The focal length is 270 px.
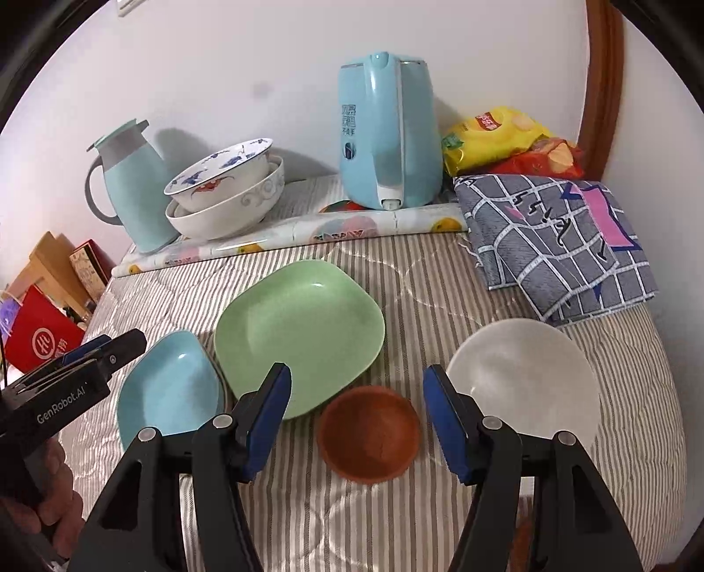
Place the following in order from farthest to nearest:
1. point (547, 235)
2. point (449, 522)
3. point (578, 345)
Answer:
point (547, 235)
point (578, 345)
point (449, 522)

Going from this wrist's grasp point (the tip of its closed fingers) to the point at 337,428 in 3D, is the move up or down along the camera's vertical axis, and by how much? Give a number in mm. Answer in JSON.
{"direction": "down", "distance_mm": 55}

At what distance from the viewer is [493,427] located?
68mm

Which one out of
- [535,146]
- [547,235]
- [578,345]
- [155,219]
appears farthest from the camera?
[155,219]

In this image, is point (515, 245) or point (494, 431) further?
point (515, 245)

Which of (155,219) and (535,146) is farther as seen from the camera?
(155,219)

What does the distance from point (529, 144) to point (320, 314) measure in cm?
36.1

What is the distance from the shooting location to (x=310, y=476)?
0.570 ft

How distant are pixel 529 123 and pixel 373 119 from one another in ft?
0.82

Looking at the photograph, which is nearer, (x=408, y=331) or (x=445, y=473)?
(x=445, y=473)

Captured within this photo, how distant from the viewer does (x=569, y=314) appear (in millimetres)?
216

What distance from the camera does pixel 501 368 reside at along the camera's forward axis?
0.18 m

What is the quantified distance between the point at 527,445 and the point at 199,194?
1.223 ft

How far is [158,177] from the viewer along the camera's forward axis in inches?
12.77

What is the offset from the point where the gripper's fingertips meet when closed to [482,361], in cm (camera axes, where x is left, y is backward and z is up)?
(-8.6, -4.3, -0.6)

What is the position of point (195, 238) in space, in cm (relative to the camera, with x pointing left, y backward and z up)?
(22.9, -32.7, 8.7)

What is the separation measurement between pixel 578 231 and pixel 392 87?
260mm

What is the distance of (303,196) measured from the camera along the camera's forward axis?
403 mm

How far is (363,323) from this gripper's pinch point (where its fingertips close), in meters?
0.12

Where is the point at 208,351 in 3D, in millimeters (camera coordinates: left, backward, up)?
(157, -252, -54)

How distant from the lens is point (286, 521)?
0.496 ft

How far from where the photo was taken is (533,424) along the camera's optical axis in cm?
16.5

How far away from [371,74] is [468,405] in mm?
264

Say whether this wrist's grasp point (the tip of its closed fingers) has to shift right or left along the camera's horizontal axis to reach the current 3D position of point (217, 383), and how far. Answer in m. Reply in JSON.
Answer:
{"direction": "left", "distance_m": 0.112}

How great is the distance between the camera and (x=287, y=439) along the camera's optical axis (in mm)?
194

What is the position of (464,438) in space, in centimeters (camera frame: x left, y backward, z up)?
(-3.1, -6.6, -4.0)

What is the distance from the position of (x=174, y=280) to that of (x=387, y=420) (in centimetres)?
34.5
